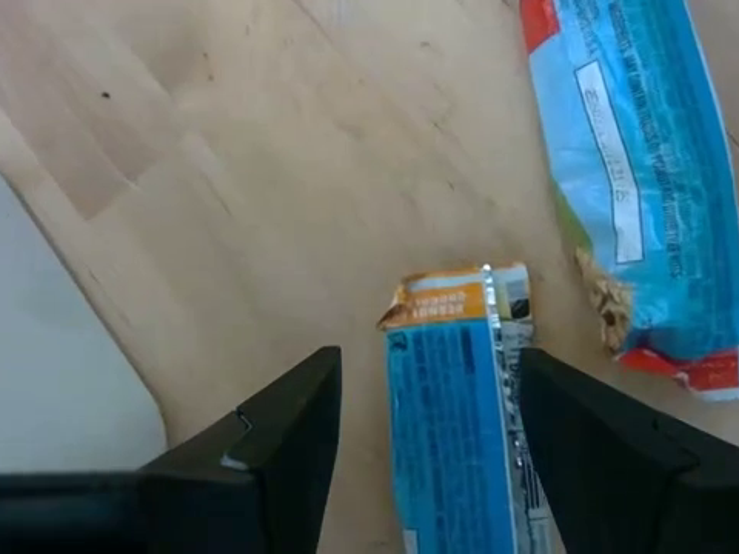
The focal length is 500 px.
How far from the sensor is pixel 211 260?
139 mm

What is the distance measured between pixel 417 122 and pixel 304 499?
0.094m

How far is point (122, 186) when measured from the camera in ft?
0.472

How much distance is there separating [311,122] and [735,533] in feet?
0.398

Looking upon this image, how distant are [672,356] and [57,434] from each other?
0.425ft

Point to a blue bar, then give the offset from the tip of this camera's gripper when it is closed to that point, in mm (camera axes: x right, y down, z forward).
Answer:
[456, 403], offset (6, 9, 4)

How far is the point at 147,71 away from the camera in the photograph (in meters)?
0.143

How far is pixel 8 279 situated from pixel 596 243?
0.457ft

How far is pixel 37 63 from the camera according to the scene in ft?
0.489

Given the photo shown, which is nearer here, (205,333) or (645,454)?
(645,454)

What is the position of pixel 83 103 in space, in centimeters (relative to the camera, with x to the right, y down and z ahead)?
(-8.3, -5.0, 14.6)

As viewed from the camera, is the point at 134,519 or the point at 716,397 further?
the point at 716,397

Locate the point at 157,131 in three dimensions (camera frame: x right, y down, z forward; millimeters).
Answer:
(-60, -41, 142)

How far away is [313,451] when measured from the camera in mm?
80

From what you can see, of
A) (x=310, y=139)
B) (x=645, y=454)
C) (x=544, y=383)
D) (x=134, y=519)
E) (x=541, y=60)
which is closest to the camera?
(x=134, y=519)

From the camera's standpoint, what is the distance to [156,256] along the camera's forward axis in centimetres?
14.2

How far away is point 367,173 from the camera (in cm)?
13.2

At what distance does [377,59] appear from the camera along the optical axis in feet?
0.432
